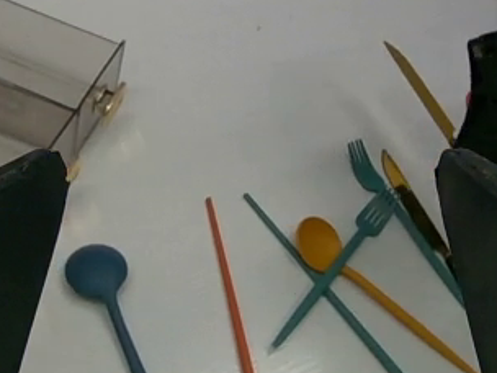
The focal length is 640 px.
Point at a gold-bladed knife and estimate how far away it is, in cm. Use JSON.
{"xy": [391, 169], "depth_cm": 58.3}
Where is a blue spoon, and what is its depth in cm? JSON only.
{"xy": [97, 270], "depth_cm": 43.7}
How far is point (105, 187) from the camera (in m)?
0.49
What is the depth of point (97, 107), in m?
0.49
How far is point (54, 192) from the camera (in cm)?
14.6
